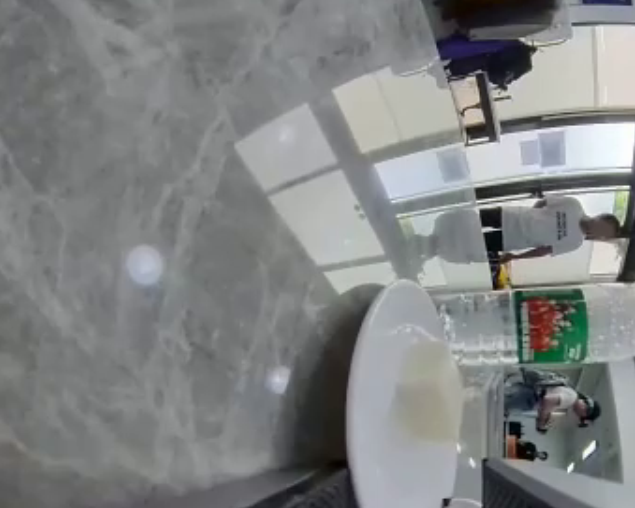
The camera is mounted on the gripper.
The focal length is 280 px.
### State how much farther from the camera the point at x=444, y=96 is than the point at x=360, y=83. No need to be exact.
approximately 0.22 metres

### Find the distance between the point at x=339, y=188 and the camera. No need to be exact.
approximately 0.14 metres

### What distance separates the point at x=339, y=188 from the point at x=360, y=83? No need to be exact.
approximately 0.08 metres

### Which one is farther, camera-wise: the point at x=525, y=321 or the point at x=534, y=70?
the point at x=534, y=70

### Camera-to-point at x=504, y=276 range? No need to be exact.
approximately 3.67 metres

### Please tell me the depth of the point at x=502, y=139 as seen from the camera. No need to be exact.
approximately 2.71 metres

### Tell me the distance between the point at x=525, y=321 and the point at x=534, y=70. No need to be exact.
approximately 3.36 metres

